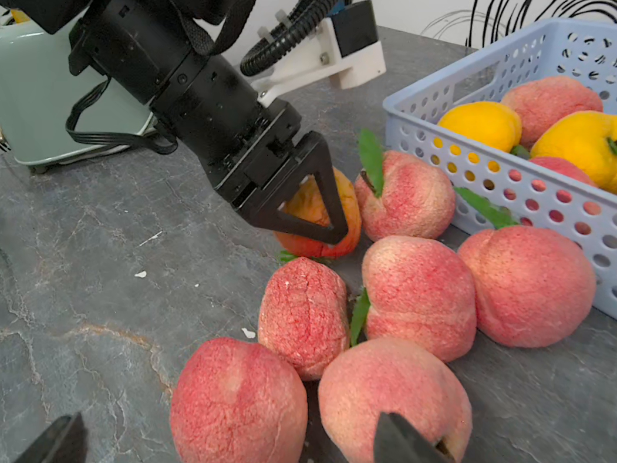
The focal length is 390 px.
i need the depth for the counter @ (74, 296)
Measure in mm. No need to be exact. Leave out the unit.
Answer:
317
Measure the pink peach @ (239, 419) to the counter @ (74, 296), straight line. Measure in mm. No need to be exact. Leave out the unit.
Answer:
218
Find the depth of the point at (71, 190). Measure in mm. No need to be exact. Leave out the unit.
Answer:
432
